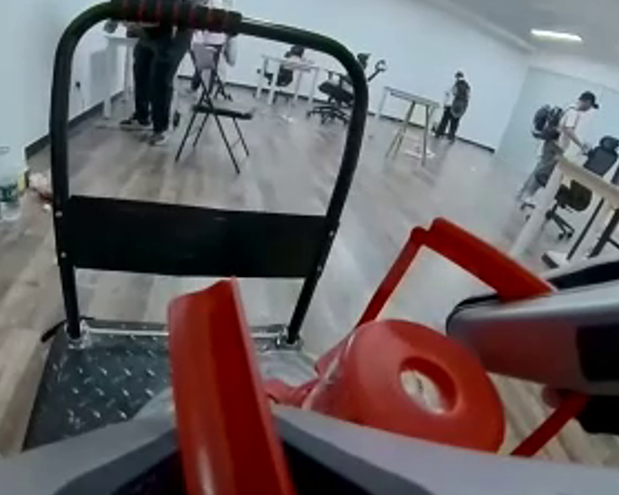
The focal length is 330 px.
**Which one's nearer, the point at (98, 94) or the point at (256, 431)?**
Of the point at (98, 94) and the point at (256, 431), the camera is closer to the point at (256, 431).

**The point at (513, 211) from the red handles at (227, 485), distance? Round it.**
Going straight from the point at (513, 211) to the red handles at (227, 485) covers 160 in.

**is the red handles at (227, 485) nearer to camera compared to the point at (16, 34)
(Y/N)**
Y.

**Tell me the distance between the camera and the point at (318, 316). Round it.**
Relative to the camera, the point at (318, 316) sits at a depth of 47 in.

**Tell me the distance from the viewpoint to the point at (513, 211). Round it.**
The camera sees the point at (513, 211) at a depth of 136 in.

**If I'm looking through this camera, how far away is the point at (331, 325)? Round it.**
Relative to the camera, the point at (331, 325) sits at a depth of 46 in.

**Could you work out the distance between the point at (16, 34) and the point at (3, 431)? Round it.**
Taking depth into account, the point at (16, 34) and the point at (3, 431) are 73 in apart.

